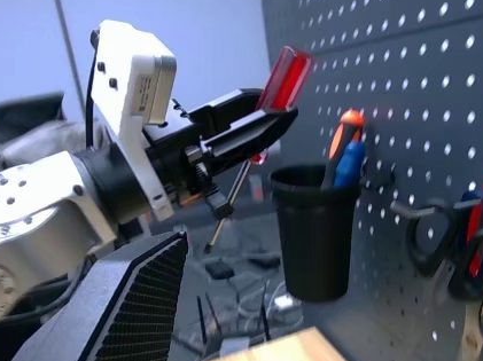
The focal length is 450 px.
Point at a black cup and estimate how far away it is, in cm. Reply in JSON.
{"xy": [316, 283], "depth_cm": 39.9}
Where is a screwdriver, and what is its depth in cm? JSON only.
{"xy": [351, 120], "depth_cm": 38.5}
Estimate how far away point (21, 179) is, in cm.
24.7
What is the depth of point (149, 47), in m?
0.218
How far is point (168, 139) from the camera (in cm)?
25.9
